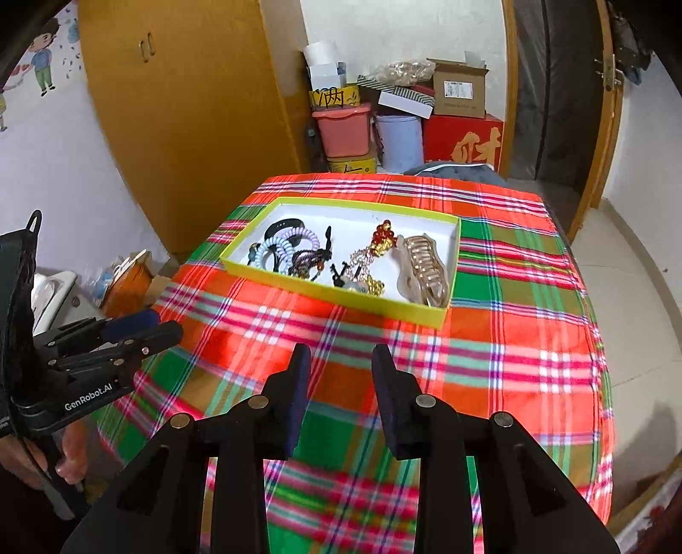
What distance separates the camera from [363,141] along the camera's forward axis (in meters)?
0.94

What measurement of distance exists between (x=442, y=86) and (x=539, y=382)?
3.680 feet

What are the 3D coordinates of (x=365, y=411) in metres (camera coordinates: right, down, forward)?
(0.021, 0.104, 0.200)

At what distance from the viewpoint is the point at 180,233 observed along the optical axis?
1043mm

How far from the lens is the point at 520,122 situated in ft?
3.64

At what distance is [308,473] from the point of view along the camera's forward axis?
169 mm

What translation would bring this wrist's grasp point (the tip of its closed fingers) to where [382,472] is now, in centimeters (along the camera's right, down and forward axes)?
(3.2, 10.7, 3.4)

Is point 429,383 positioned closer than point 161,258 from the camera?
Yes

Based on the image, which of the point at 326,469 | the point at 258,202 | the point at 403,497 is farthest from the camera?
the point at 258,202

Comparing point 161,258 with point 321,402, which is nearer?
point 321,402

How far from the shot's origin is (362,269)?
0.994 feet

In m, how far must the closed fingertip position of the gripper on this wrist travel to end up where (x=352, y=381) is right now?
0.10

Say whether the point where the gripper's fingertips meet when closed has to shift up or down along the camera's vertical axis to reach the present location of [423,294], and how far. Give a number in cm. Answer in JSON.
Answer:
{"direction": "up", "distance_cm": 2.9}

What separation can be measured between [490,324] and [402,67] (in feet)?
3.27

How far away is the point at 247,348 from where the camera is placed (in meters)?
0.26

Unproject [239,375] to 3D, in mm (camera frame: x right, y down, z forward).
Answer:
(-100, 89, 237)

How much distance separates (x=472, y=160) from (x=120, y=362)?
1.34m

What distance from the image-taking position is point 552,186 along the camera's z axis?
1.32 m

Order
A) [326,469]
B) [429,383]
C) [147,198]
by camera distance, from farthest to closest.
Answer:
[147,198]
[429,383]
[326,469]

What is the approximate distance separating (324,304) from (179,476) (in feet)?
0.79

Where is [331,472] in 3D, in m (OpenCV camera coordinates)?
(-0.006, 0.146, 0.168)

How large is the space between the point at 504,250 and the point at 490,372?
0.17 meters

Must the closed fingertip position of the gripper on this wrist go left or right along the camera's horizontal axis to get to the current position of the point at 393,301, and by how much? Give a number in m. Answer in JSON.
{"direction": "right", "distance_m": 0.047}

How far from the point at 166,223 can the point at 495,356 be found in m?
1.28

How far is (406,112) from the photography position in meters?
0.85

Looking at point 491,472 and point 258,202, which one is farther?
point 258,202

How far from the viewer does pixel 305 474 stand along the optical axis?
16.8 cm
